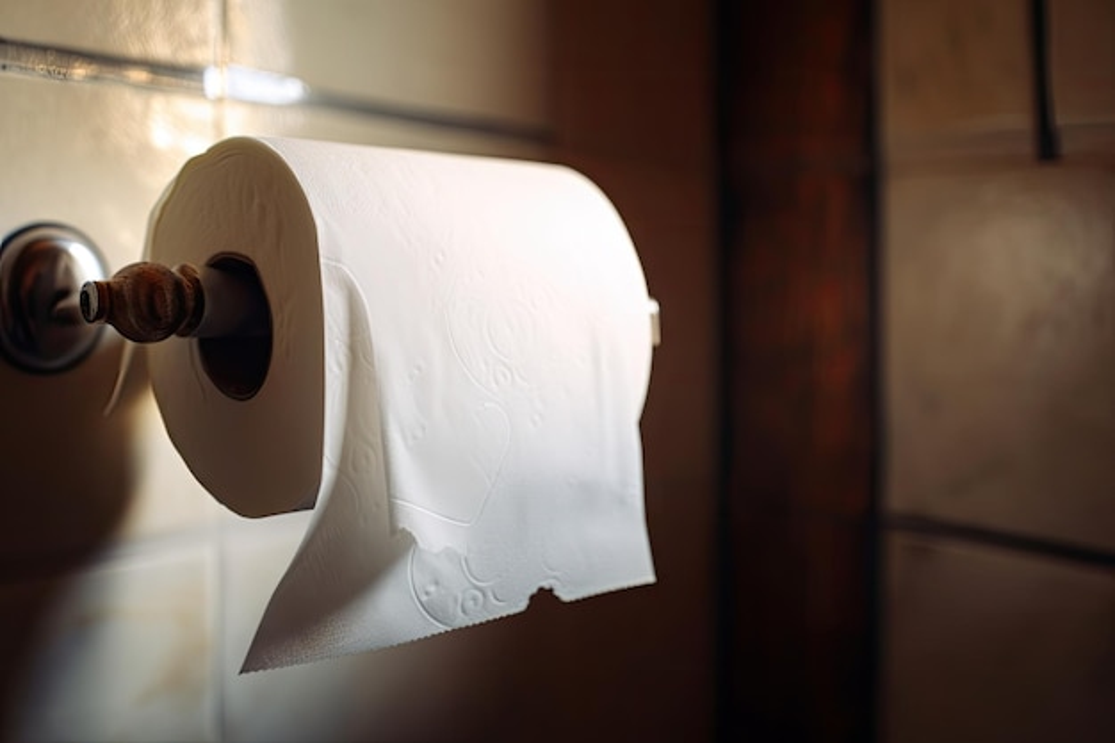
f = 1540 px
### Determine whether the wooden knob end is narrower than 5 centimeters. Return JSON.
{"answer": true}

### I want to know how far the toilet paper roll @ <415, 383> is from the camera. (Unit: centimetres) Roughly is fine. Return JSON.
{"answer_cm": 42}

